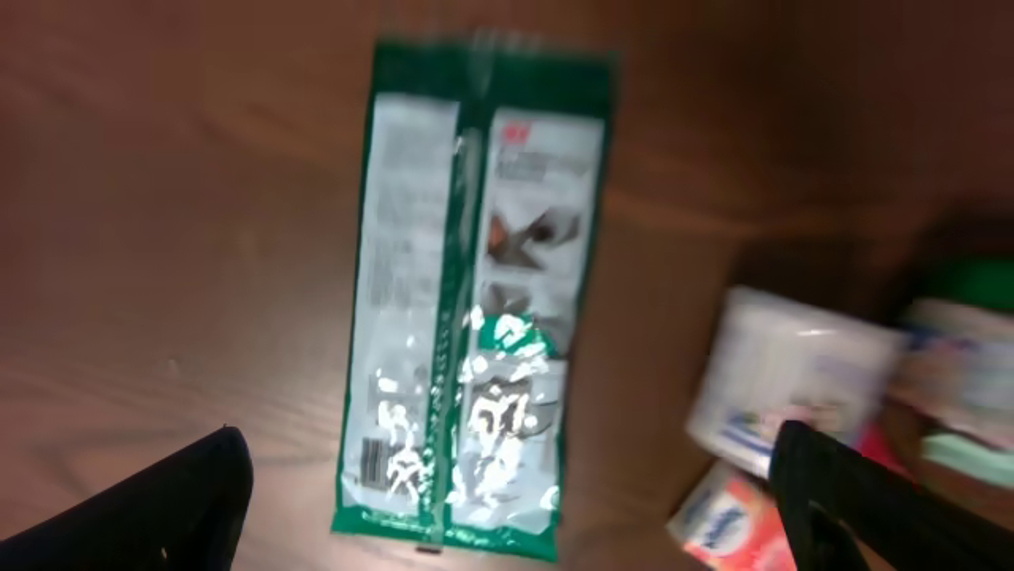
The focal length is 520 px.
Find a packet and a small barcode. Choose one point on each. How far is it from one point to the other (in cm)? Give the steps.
Packet: pixel (468, 302), depth ≈ 29.1 cm
Small barcode: pixel (376, 460), depth ≈ 31.1 cm
Difference in the image plane ≈ 11.3 cm
Depth difference = 31.1 - 29.1 = 2.0 cm
Total distance = sqrt(difference in the image plane^2 + depth difference^2) = sqrt(11.3^2 + 2.0^2) = 11.5 cm
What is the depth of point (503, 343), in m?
0.29
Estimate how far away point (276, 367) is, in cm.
31.7
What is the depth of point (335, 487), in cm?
32.3
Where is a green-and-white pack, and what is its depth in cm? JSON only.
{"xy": [967, 318], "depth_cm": 25.2}
